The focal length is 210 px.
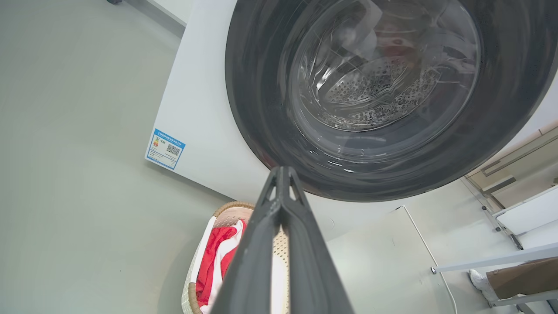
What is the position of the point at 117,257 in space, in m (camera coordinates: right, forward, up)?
(-0.310, 0.394, -0.175)

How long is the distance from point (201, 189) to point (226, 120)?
0.841ft

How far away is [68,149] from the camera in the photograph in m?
0.438

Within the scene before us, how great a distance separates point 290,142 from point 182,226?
330 mm

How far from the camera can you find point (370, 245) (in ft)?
3.164

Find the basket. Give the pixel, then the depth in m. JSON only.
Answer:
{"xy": [229, 214], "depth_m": 0.466}

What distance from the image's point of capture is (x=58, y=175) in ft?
1.323

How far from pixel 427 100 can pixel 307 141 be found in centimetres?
22.6

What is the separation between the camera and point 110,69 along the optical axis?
0.601m

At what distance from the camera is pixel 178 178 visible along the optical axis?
570mm

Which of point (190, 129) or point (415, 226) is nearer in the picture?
point (190, 129)

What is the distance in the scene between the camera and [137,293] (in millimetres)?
379

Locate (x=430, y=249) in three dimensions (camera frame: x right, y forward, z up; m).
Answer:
(0.969, 1.333, -0.531)

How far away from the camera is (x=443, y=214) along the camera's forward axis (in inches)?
73.28

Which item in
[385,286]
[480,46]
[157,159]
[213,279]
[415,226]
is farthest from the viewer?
[415,226]

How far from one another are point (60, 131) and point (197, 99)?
1.093 ft

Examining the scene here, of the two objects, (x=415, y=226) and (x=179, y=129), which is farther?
(x=415, y=226)

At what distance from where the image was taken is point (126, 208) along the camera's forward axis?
1.493ft
